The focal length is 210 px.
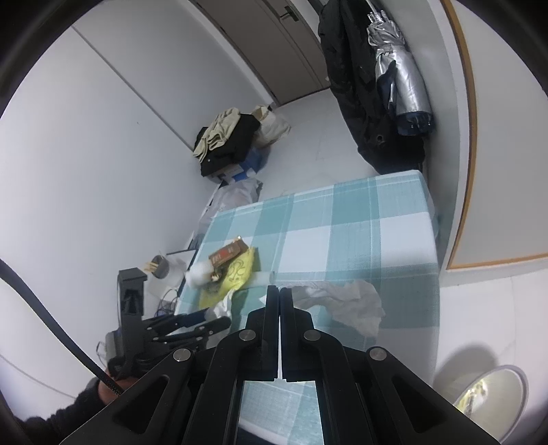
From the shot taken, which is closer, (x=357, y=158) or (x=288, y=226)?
(x=288, y=226)

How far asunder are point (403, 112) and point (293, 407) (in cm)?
41.7

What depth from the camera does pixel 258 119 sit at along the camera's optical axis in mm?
1421

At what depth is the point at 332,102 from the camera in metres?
1.522

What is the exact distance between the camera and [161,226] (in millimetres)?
1066

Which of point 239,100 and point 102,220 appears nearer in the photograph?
point 102,220

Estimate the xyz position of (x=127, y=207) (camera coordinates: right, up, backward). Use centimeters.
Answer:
(-79.5, 15.8, -89.0)

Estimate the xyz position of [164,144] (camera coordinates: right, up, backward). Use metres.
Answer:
(-0.709, 0.574, -1.080)

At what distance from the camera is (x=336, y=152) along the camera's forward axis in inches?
42.43

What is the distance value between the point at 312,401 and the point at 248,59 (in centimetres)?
262.9

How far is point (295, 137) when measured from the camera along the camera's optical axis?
1428 mm

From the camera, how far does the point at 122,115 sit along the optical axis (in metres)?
0.804

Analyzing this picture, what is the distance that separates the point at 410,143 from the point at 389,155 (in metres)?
0.053

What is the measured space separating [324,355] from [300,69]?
8.033 feet

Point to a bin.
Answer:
(493,396)

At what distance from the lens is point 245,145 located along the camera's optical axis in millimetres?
1152

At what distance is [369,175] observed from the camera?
2.835 ft

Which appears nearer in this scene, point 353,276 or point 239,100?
point 353,276
